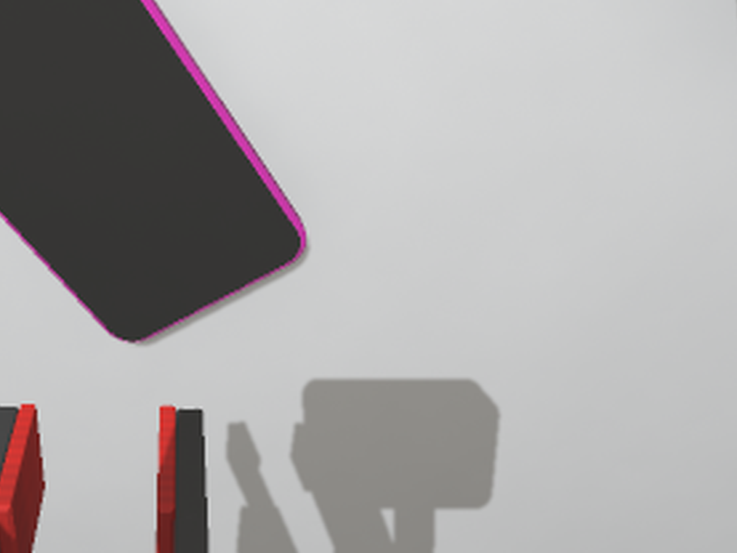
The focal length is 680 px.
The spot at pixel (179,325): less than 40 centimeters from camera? Yes
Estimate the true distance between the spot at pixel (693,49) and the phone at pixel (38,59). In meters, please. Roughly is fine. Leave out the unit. 0.18
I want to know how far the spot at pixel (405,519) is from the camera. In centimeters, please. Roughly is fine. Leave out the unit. 32
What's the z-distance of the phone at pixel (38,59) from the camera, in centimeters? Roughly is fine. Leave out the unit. 16
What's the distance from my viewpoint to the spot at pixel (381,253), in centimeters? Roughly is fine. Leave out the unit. 24
